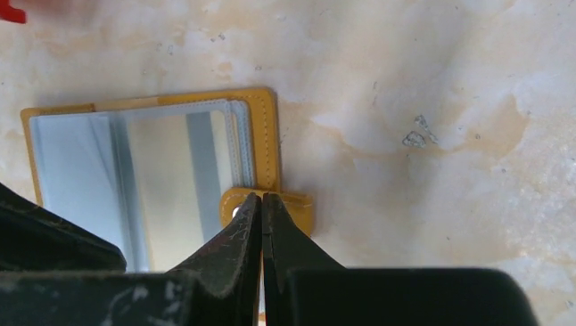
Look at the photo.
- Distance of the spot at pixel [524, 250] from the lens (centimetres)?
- ~13.2 centimetres
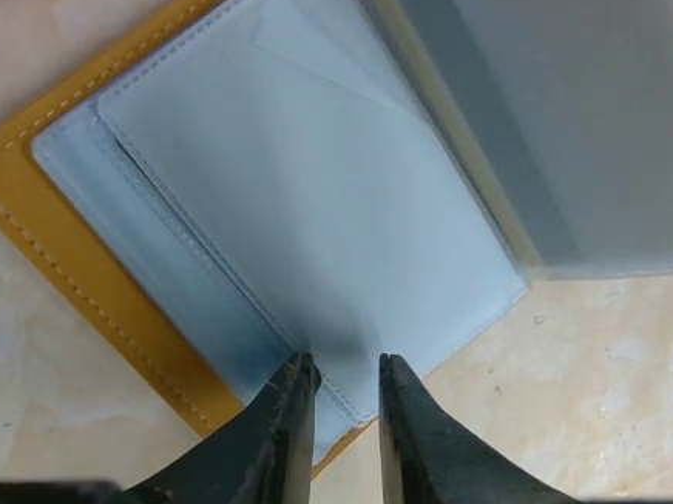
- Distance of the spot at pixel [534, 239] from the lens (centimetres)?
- ~16.0 centimetres
